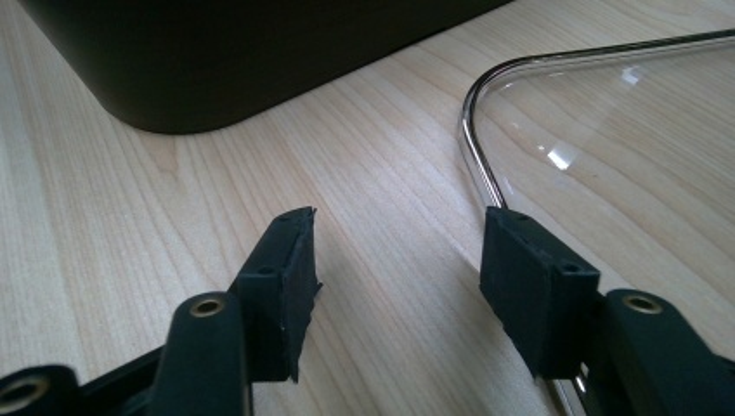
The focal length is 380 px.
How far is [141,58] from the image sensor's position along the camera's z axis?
108 millimetres

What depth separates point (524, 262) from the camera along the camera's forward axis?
73 millimetres

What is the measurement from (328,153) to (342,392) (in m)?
0.077

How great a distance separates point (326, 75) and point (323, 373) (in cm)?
10.8

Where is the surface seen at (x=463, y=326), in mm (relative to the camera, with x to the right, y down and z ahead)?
(26, 32, 101)

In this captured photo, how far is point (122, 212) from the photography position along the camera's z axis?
12.1 centimetres

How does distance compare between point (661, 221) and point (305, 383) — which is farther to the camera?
point (661, 221)

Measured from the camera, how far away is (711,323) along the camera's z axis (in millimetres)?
101

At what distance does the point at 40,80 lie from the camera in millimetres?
155

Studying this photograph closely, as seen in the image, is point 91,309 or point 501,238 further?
point 91,309

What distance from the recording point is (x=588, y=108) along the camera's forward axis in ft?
0.472

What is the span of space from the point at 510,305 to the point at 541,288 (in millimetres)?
13

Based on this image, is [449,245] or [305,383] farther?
[449,245]

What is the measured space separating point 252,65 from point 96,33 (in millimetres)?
42

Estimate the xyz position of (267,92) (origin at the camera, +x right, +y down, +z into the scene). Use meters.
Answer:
(-0.036, -0.042, 0.137)

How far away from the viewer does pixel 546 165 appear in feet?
0.425

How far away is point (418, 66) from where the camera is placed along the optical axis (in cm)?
15.8

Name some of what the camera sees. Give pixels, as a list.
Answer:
- glass lid (472, 130)
